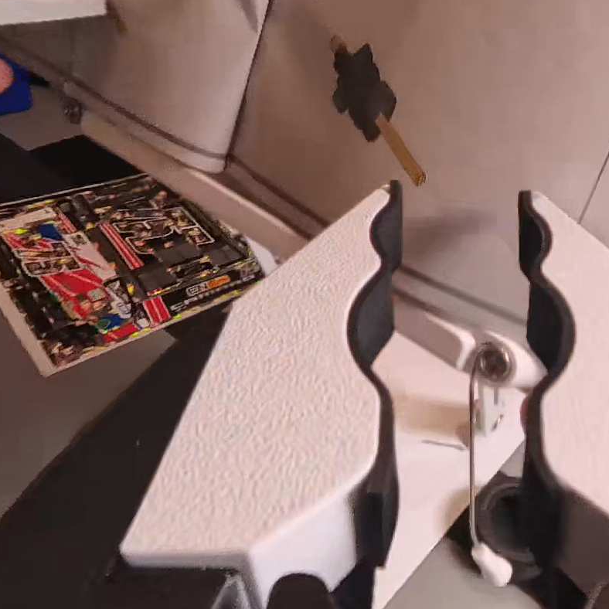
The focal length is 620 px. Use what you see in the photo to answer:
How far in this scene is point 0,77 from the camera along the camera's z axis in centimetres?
26.7

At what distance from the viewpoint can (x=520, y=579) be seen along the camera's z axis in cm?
27.3

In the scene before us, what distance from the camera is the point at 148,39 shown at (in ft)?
0.735

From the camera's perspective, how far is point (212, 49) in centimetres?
20.7

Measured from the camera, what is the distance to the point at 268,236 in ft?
0.673
